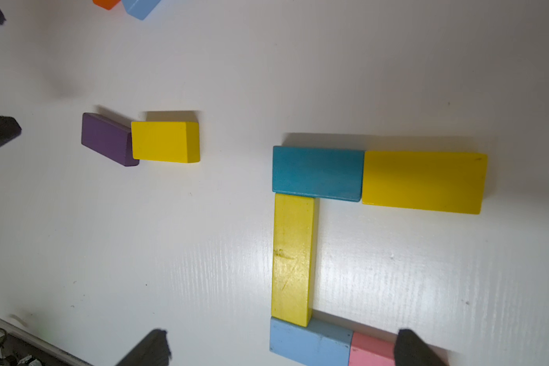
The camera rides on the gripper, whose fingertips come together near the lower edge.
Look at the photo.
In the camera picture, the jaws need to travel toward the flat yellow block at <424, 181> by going up.
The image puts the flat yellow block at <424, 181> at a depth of 6 inches.
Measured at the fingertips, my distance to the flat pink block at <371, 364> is 4 inches.
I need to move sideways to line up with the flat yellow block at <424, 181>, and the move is 3 inches right.
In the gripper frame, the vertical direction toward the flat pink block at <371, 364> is down.
